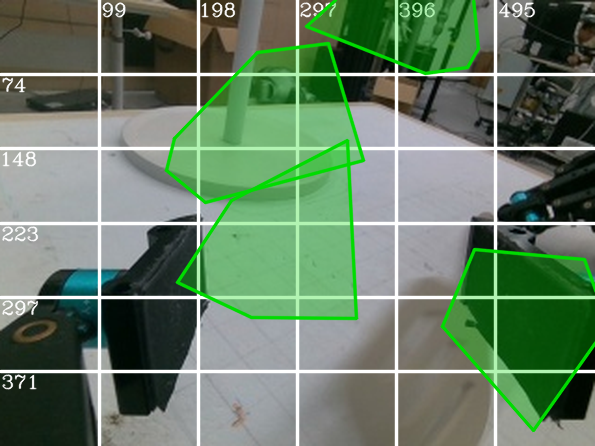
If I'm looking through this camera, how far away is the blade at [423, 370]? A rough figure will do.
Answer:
It's roughly 22 centimeters from the lens.
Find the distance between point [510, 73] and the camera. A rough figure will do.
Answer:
Around 368 centimeters.
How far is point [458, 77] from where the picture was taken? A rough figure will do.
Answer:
Its depth is about 499 centimeters.
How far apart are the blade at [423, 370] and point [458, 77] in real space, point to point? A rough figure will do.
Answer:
I'd say 548 centimeters.
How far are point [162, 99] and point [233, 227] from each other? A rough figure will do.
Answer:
245 centimeters or so.
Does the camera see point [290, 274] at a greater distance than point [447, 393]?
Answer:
yes
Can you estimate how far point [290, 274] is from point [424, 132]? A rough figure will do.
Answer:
Close to 47 centimeters.
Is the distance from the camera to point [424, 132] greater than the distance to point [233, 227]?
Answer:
yes
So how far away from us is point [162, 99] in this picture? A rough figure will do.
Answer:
Its depth is about 249 centimeters.
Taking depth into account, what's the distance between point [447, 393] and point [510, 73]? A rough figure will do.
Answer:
It comes to 421 centimeters.
